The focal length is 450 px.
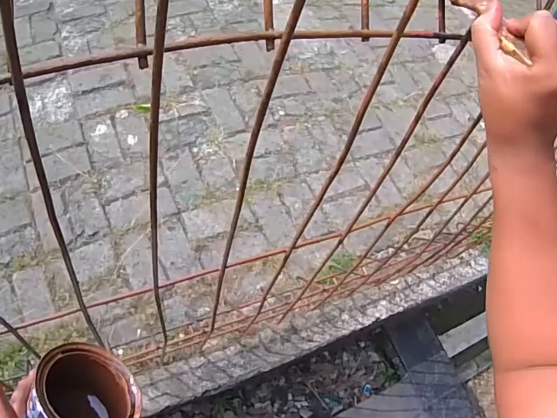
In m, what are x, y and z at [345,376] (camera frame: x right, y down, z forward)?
(0.243, 0.624, 1.596)

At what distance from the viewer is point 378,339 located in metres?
1.671

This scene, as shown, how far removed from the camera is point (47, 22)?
1.523 meters

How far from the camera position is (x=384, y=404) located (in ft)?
4.790

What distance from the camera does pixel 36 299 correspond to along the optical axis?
3.483 feet

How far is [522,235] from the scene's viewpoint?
0.316 metres

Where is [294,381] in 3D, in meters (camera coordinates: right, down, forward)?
(0.048, 0.613, 1.535)

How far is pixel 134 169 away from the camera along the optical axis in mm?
1309

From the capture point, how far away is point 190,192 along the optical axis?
1332mm

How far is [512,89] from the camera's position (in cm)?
27.5

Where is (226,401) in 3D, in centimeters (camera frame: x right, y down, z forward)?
(-18.4, 63.0, 139.3)

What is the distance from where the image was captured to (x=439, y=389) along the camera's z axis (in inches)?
59.46
